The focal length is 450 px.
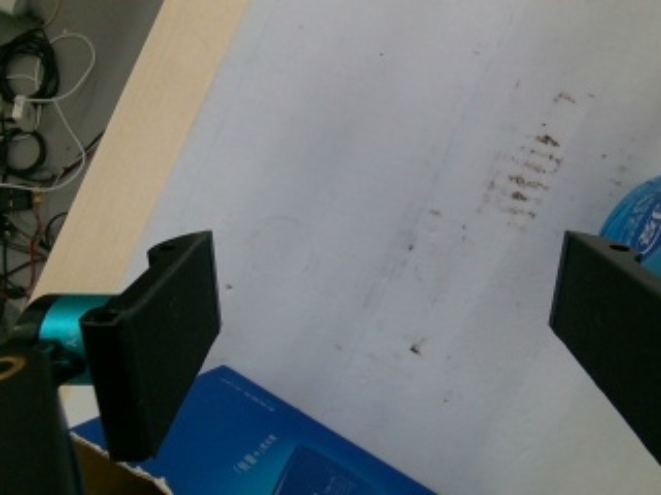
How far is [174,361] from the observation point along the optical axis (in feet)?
0.280

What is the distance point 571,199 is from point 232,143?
26.5 cm

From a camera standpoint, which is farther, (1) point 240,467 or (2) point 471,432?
(2) point 471,432

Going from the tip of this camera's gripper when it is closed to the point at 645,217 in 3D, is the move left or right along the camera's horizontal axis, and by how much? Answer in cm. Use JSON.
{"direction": "right", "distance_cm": 16.5}

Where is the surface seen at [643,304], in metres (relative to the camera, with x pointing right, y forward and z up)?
(0.056, 0.077, -0.010)

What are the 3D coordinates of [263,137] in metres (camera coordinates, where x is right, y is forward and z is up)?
(-0.054, 0.367, 0.090)

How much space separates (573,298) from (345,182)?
258mm

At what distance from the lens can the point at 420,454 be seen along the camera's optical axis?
329 mm

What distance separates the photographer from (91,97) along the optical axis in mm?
1194

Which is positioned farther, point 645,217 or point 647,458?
point 647,458

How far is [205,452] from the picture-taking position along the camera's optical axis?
0.819 feet

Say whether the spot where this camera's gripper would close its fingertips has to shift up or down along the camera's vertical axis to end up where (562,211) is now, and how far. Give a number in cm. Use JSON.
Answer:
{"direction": "up", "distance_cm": 2.8}

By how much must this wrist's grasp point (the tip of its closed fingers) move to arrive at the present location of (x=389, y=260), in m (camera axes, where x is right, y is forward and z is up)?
(0.031, 0.229, -0.008)

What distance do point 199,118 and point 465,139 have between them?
0.218 m

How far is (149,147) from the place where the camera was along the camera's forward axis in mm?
410

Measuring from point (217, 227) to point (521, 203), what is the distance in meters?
0.237

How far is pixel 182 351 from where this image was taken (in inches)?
3.52

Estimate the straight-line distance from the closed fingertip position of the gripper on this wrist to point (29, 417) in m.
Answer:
0.077

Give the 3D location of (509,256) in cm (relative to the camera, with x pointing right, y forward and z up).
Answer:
(13.0, 32.0, -0.7)

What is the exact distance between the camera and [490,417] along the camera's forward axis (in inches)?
12.56

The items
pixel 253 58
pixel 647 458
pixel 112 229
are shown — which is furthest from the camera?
pixel 112 229

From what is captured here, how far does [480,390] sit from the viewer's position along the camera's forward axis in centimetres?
32.1

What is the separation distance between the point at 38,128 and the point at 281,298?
1.192 meters

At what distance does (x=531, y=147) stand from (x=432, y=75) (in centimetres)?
9.2

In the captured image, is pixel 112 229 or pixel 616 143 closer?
pixel 616 143

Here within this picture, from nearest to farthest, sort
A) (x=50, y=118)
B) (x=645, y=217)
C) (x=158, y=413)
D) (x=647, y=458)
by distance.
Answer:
(x=158, y=413), (x=645, y=217), (x=647, y=458), (x=50, y=118)

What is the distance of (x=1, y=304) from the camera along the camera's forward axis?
4.010 ft
